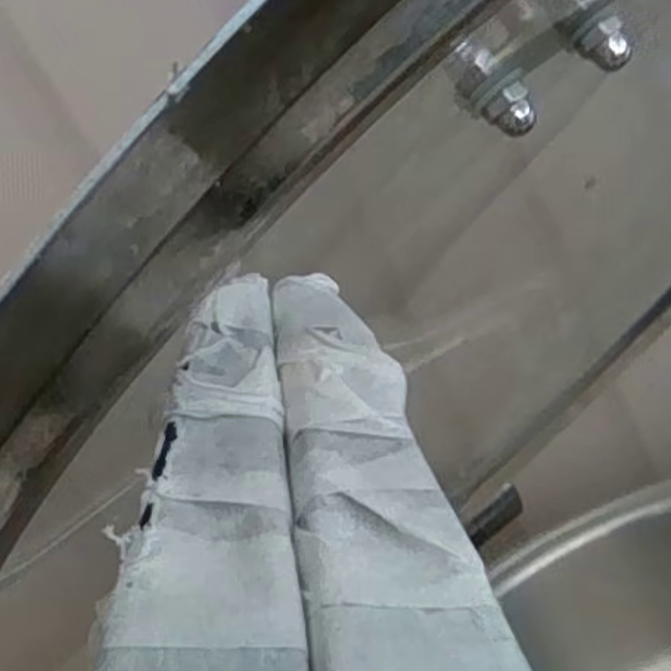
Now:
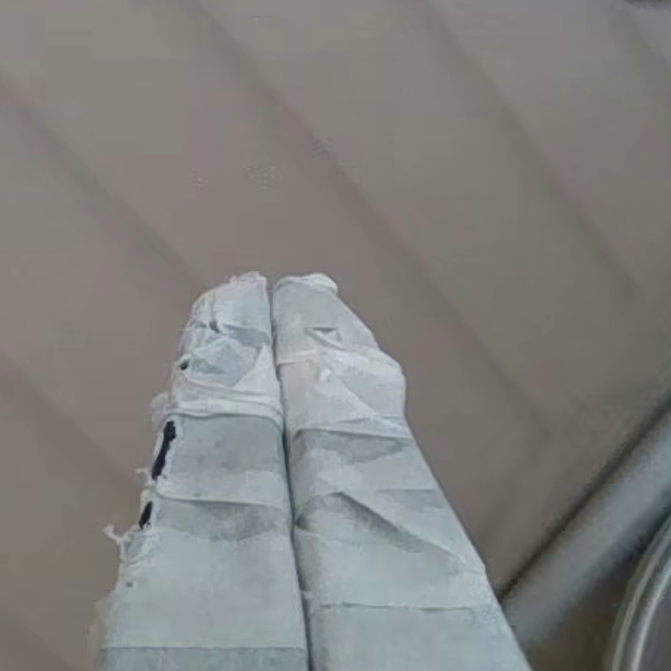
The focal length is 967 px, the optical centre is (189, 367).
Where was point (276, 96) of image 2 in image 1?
[19, 76]
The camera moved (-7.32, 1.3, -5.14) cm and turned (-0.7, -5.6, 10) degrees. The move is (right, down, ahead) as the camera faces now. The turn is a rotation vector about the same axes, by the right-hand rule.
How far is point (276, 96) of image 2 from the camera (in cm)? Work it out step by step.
In image 1: (19, 76)
Lens distortion: small
Corrected for the turn = (19, 76) rotated by (0.7, 5.6, -10) degrees = (66, 93)
Parallax in x = 66 - 276 = -210 px
Pixels from centre = 66 - 189 = -123 px
Depth = (focal length · move right - pixels from centre · move ahead) / parallax = (967 · (-7.32) - (-123) · (-5.14)) / (-210) = (-7078.44 - 632.22) / (-210) = -7710.66 / (-210) = 36.7 cm
